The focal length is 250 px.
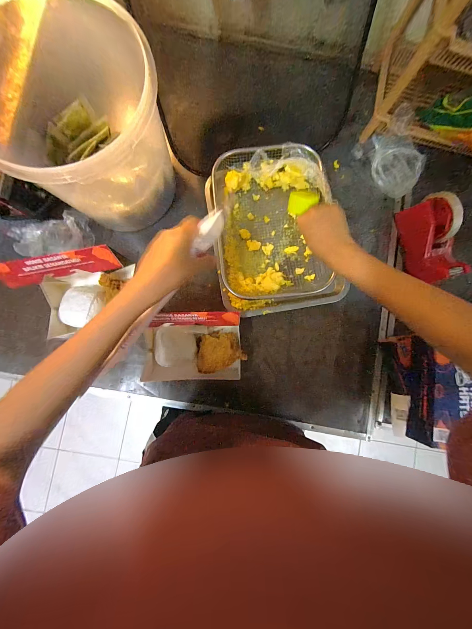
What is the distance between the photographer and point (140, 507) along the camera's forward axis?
0.285m

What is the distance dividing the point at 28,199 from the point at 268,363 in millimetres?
538

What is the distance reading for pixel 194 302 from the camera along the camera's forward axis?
1.691 feet

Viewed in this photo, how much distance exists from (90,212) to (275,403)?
1.643 ft

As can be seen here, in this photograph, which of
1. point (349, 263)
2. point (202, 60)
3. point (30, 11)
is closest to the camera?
point (349, 263)

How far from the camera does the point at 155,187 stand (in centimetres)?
43.6

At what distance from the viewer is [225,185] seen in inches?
19.84

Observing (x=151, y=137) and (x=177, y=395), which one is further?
(x=177, y=395)

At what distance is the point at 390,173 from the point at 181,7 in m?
0.542

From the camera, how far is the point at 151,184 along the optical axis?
16.91 inches

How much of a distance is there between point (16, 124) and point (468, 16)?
26.40 inches

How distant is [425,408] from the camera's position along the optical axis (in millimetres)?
401

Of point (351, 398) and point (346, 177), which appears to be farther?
point (346, 177)

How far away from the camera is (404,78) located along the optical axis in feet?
1.319

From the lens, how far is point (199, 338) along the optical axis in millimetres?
484

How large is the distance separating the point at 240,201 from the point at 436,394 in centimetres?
49.3

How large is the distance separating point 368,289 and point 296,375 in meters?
0.241

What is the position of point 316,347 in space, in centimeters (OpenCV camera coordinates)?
(16.5, 6.8, 50.7)

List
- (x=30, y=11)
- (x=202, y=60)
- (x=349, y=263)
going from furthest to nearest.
1. (x=202, y=60)
2. (x=30, y=11)
3. (x=349, y=263)

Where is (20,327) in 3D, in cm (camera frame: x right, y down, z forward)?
(-43.1, 2.6, 49.3)

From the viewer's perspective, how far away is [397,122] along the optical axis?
473 millimetres

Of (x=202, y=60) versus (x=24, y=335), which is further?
(x=202, y=60)

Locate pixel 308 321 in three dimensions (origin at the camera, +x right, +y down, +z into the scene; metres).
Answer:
(0.149, 0.015, 0.506)
